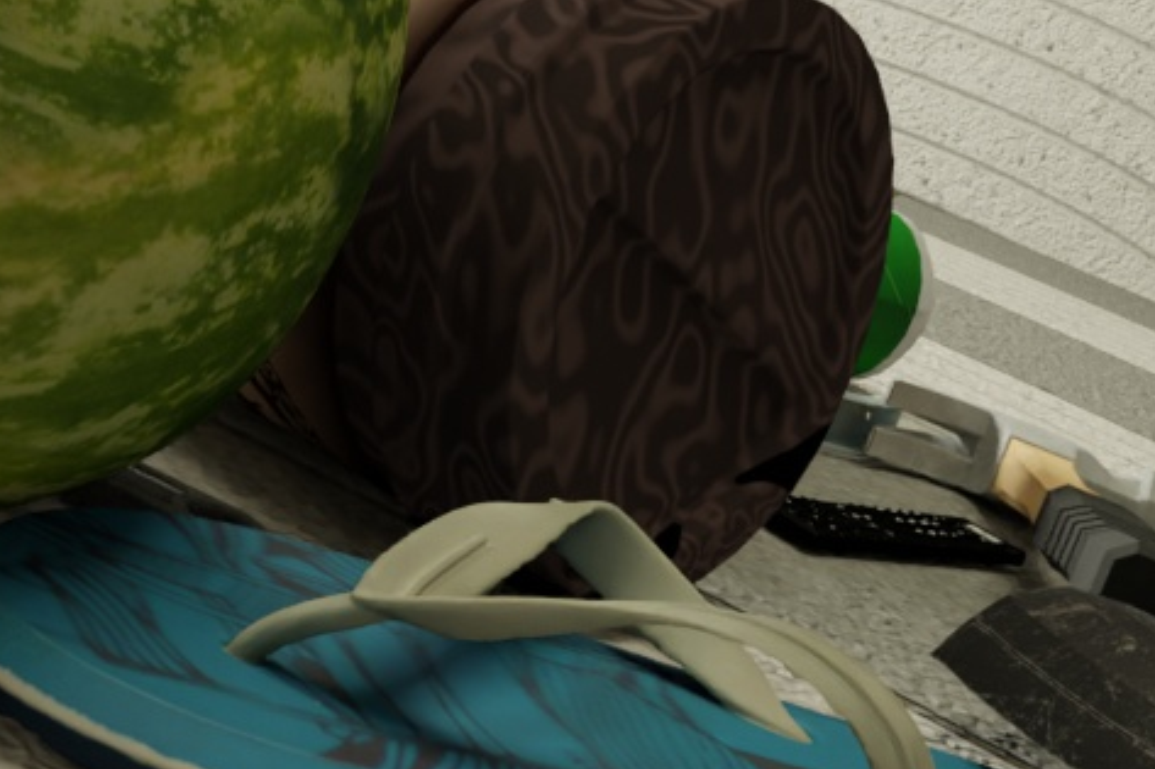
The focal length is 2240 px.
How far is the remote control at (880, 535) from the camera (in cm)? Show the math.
Opposite edges: (769, 519), (1025, 553)
Physical size parallel to the image plane ≈ 9.1 cm
Size in the image = √((1025 − 769)² + (553 − 519)²) = 258 px
Depth = focal length × physical size ÷ size in the image = 2240 × 9.1 ÷ 258 = 79.0 cm
